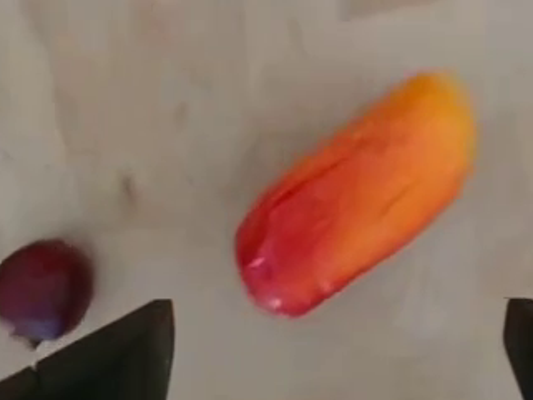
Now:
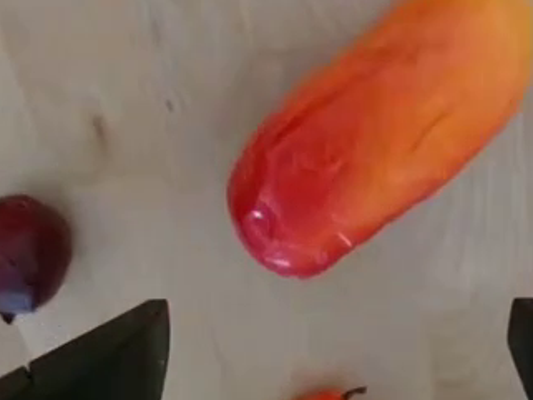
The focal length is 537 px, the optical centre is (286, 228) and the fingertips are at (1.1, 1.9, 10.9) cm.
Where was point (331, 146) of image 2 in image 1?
[319, 210]
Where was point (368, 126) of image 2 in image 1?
[347, 196]
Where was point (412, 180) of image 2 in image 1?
[380, 240]
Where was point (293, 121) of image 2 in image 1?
[290, 189]
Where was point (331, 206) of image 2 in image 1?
[317, 257]
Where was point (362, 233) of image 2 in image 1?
[341, 280]
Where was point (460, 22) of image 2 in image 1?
[418, 123]
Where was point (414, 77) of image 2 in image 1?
[383, 161]
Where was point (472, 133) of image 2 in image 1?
[426, 207]
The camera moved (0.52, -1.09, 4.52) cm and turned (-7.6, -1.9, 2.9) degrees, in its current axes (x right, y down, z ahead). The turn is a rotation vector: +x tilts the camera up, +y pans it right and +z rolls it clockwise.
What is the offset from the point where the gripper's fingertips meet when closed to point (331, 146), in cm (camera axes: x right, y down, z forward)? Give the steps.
Same point in image 1: (319, 210)
Lens distortion: small
Without the rotation = (319, 210) rotated by (7.6, 1.9, -2.9) degrees = (335, 136)
Parallax in y = 136 - 146 = -10 px
Pixels from centre = 136 - 228 = -92 px
Depth = (focal length * move down - pixels from centre * move ahead) / parallax = (537 * (-1.09) - (-92) * 4.52) / (-10) = (-585.33 - (-415.84)) / (-10) = -169.49 / (-10) = 16.9 cm
Right of the camera = (x - centre x) * depth / focal length = (331 - 286) * 16.9 / 537 = 1.4 cm
Down from the camera = (y - centre y) * depth / focal length = (146 - 228) * 16.9 / 537 = -2.6 cm
Offset = (right, down, depth) - fingertips = (1.4, -2.6, 16.9) - (1.1, 1.9, 10.9) = (0.3, -4.5, 6.0) cm
Would closing now pinch that exact spot? no
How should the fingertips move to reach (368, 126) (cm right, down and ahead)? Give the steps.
Same point in image 1: (347, 196)
Lens distortion: small
Without the rotation = (347, 196) rotated by (7.6, 1.9, -2.9) degrees = (363, 120)
Parallax in y = 120 - 126 = -6 px, too small to triangulate
Depth by eye ≈ 15.6 cm
Right of the camera = (x - centre x) * depth / focal length = (368 - 286) * 15.6 / 537 = 2.4 cm
Down from the camera = (y - centre y) * depth / focal length = (126 - 228) * 15.6 / 537 = -3.0 cm
Offset = (right, down, depth) - fingertips = (2.4, -3.0, 15.6) - (1.1, 1.9, 10.9) = (1.3, -4.9, 4.7) cm
Would closing now pinch that exact spot? no
